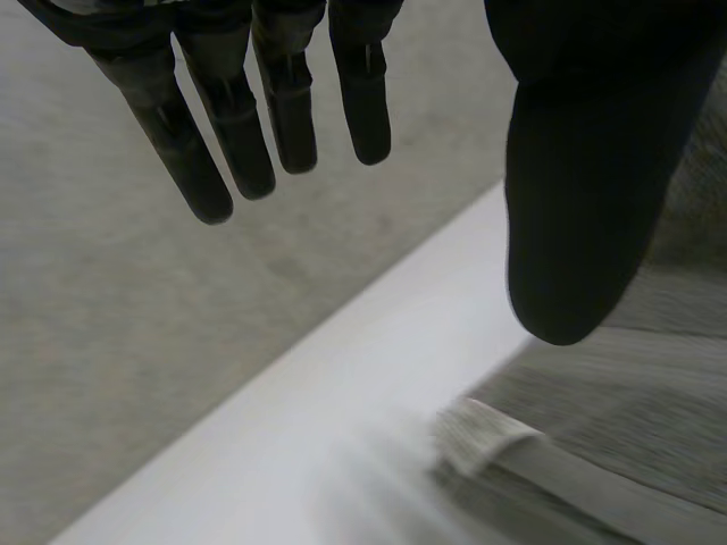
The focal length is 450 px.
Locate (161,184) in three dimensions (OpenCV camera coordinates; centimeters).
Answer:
(-27.5, -12.5, 60.3)

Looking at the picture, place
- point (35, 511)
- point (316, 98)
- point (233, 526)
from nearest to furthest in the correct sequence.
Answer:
point (233, 526) < point (35, 511) < point (316, 98)

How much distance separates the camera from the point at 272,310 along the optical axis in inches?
26.17

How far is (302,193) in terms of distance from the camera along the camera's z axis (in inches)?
26.88

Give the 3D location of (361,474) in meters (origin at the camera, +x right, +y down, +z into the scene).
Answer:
(-0.002, 0.145, 0.326)

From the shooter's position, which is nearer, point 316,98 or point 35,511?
point 35,511

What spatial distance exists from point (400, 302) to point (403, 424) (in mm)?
238

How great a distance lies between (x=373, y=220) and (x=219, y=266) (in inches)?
9.93

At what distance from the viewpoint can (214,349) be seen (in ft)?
2.073

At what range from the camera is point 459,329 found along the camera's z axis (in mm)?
425

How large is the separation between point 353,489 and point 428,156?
0.594m

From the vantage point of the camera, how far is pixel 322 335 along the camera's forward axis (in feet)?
2.118

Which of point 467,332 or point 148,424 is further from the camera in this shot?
point 148,424

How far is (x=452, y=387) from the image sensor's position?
1.155 ft

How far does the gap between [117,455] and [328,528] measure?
0.422 m

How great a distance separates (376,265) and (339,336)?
0.172 meters

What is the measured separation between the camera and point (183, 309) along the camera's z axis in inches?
24.21

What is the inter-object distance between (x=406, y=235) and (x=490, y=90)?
1.086 ft

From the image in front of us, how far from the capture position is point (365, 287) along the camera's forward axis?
723mm

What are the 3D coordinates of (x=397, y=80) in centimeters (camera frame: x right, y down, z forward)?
(5.5, -33.1, 74.7)

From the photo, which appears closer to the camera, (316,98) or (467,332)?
(467,332)

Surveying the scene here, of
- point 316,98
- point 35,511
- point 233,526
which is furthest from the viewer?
point 316,98

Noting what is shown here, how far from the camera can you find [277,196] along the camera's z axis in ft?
2.190
